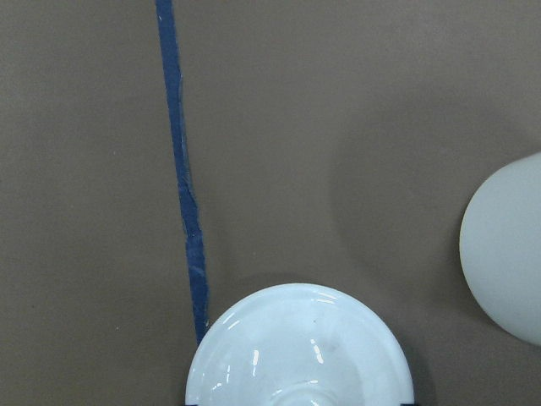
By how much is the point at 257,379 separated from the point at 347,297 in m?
0.06

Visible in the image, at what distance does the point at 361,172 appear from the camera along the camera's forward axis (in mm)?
213

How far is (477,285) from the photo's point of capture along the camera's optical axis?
0.19 m

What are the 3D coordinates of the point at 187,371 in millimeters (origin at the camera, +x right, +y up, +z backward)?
(-43, -86, -202)

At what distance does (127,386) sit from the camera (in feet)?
0.66

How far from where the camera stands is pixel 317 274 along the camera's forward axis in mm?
207

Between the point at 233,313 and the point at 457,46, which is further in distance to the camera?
the point at 457,46

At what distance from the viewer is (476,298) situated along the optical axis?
199mm

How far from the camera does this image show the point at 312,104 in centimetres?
21.7

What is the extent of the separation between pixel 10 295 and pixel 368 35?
9.49 inches

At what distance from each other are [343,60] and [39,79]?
171 millimetres

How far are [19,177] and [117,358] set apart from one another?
0.11 meters

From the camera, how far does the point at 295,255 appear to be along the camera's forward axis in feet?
0.68

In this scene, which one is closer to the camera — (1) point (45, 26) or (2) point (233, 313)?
(2) point (233, 313)

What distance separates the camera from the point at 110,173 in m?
0.21

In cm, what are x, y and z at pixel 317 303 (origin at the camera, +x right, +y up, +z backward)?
(2.3, -4.8, -19.1)

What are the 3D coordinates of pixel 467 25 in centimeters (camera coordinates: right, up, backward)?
(11.1, 10.1, -22.2)

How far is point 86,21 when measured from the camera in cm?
22.2

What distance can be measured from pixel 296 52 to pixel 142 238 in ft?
0.44

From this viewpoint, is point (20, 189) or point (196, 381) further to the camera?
point (20, 189)

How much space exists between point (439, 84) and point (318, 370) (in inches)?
6.50
